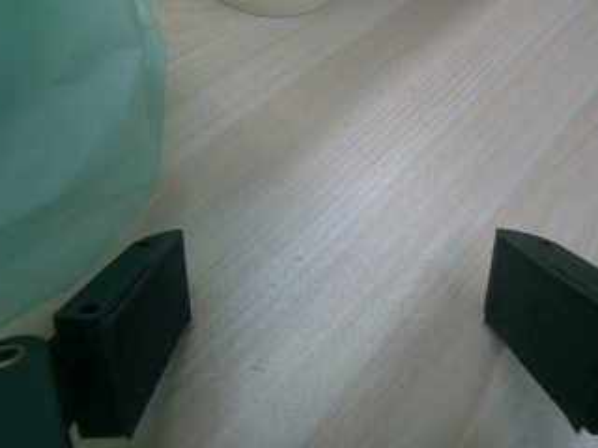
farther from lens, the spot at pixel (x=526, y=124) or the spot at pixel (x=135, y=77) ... The spot at pixel (x=526, y=124).
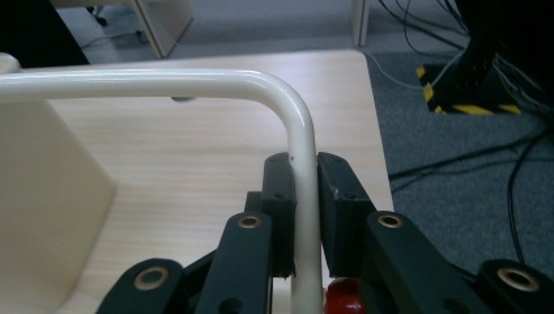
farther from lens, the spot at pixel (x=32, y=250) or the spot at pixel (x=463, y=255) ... The spot at pixel (x=463, y=255).
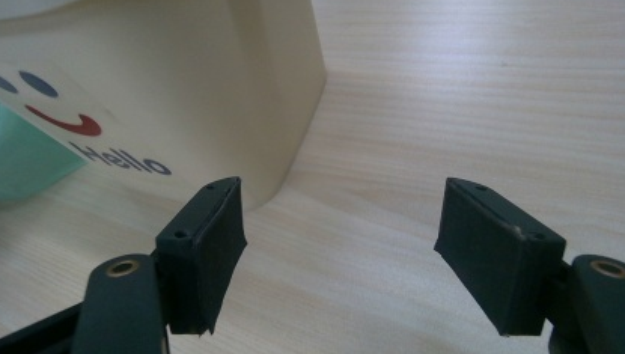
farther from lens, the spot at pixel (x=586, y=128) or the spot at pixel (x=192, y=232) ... The spot at pixel (x=586, y=128).
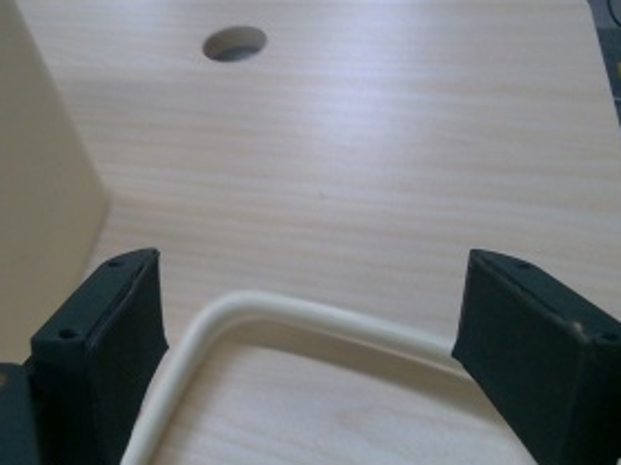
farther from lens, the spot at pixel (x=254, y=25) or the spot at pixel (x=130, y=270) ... The spot at pixel (x=254, y=25).
